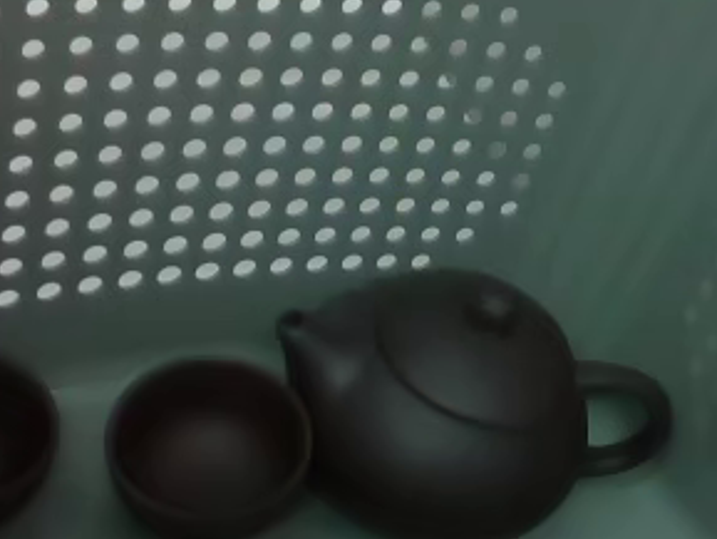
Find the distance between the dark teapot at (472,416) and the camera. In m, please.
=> The distance between the camera and the dark teapot at (472,416) comes out to 0.366 m.
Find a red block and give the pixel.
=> The camera can't see the red block from here.
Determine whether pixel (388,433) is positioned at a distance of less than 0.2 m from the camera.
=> No.
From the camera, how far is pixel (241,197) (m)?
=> Pixel (241,197) sits 0.376 m from the camera.
